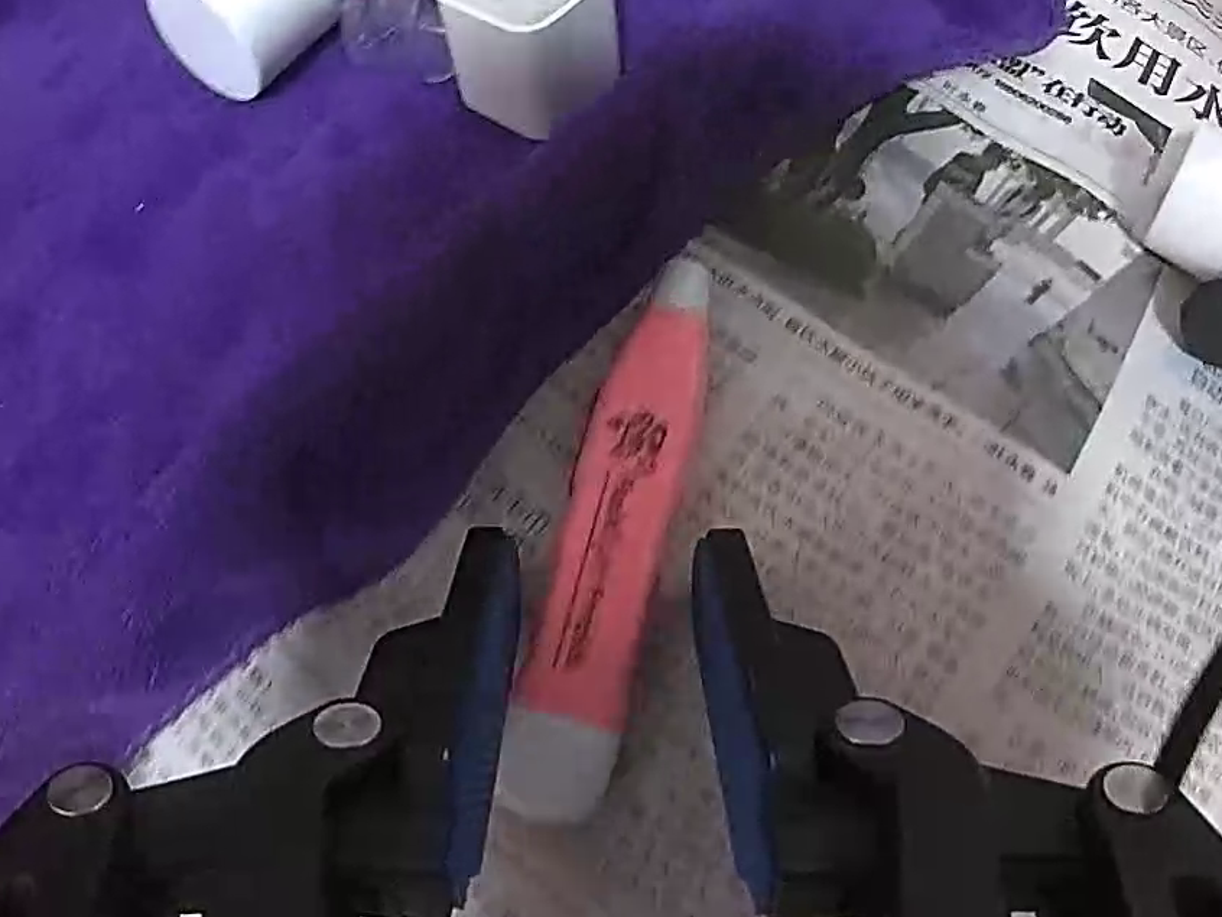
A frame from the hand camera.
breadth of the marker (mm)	14
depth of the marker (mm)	111
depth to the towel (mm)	148
